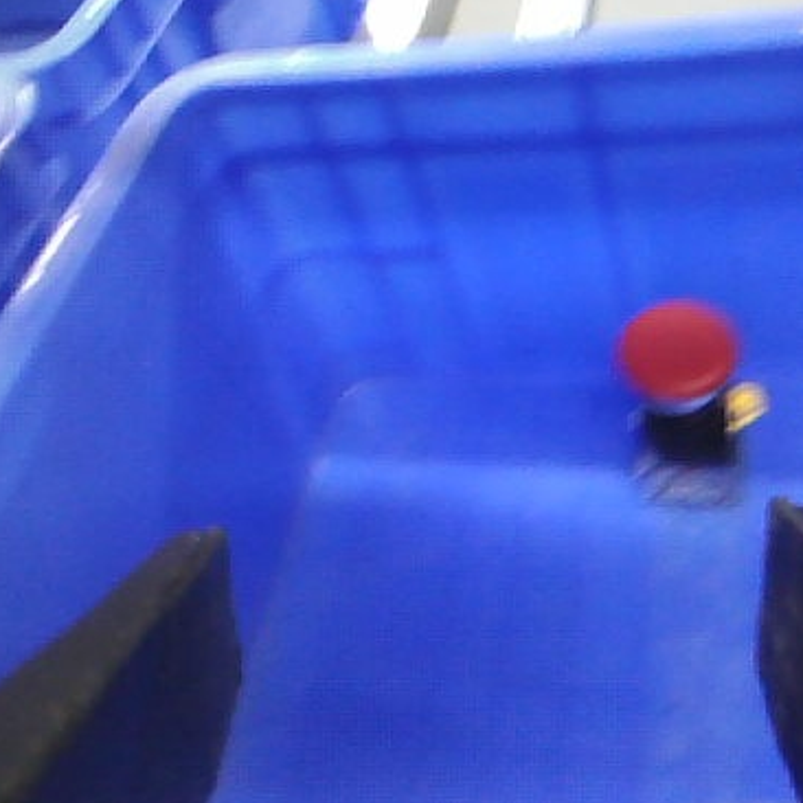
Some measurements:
Which side of the image centre is crowded by the red button at (679, 349), left or right? Answer in JSON. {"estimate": "right"}
Which side border of the image, right or left, has more space between it and the red button at (679, 349)? Answer in JSON. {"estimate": "left"}
